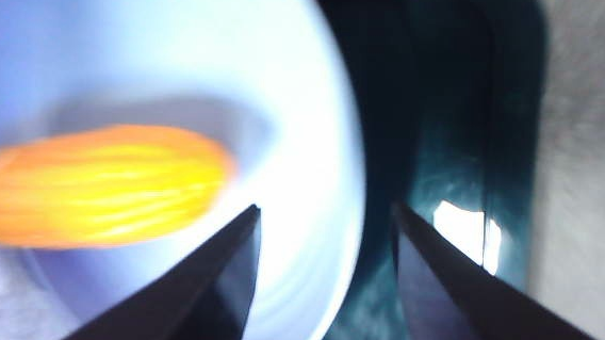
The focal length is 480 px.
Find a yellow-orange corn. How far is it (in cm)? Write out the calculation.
Position in the image: (118, 184)
Opposite edges: (97, 130), (109, 245)
Span in pixels = √((109 - 97)² + (245 - 130)²) = 116 px
True span ≈ 4.2 cm
Distance from the camera = focal length · true span / span in pixels = 480 · 4.2 / 116 = 17.4 cm
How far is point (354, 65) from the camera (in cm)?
16.1
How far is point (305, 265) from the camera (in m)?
0.17
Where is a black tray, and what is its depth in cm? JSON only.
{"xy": [440, 35], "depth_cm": 14.6}
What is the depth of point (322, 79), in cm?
16.2
